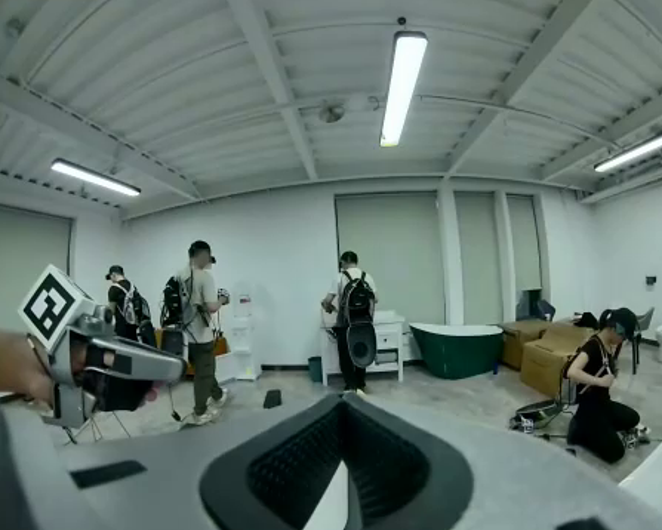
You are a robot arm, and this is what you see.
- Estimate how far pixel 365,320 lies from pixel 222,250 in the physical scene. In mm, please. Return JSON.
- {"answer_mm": 2534}
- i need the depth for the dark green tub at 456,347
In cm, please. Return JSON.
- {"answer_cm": 231.0}
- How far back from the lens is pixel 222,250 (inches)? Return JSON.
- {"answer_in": 134.6}
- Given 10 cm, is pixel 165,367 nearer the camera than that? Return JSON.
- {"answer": false}
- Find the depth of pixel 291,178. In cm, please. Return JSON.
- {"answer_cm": 321.0}
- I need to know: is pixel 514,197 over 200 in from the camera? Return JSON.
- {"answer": false}
